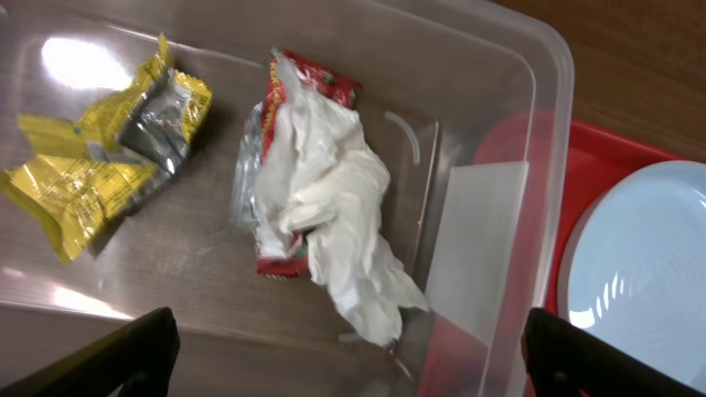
Tell me if point (134, 300) is beyond 3.6 inches from the camera. (Y/N)

Y

Point (97, 369) closer than point (68, 145)? (Y/N)

Y

Is point (588, 94) in front of point (569, 341), as seen from the camera? (Y/N)

N

Depth estimate for point (172, 138), please. No need to be exact.

7 inches

Please tell me the depth of point (643, 194) as seen from the camera. No need to be exact.

10 inches

